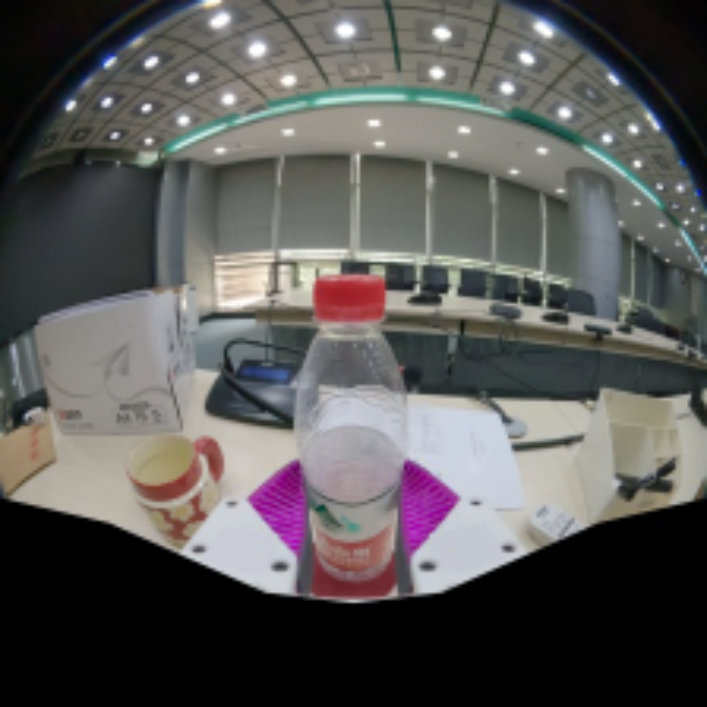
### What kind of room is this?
A conference or meeting room

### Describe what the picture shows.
A fisheye view shows a clear plastic bottle in front of a gripper with purple pads, with a patterned mug, a white box, papers and other items on a light table, and rows of dark chairs behind.

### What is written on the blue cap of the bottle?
The bottle's cap is red, not blue, and no writing can be made out on it.

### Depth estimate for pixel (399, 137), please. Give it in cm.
318.1 cm

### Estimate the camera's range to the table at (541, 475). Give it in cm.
28.6 cm

